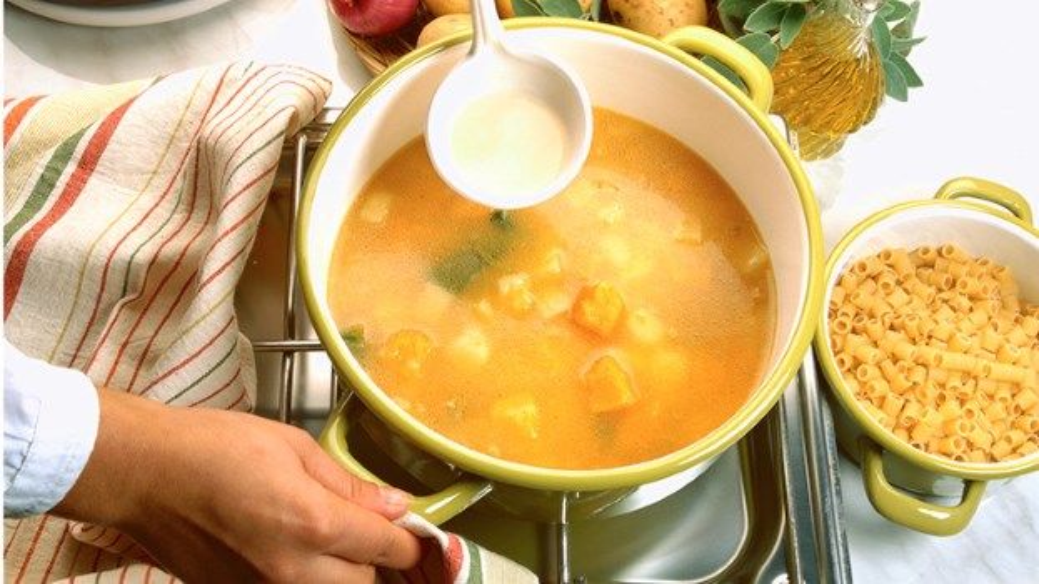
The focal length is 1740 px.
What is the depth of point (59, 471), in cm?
77.1
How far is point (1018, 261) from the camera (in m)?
1.053
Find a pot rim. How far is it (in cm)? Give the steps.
Location: (551, 473)
Edges: (301, 272), (811, 322)
Span in the image = sqrt((811 - 301)^2 + (322 - 272)^2) = 512 px
Physical span ≈ 24.5 cm
Distance from the camera = focal length * physical span / span in the image = 1740 * 24.5 / 512 = 83.3 cm
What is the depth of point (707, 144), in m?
0.967
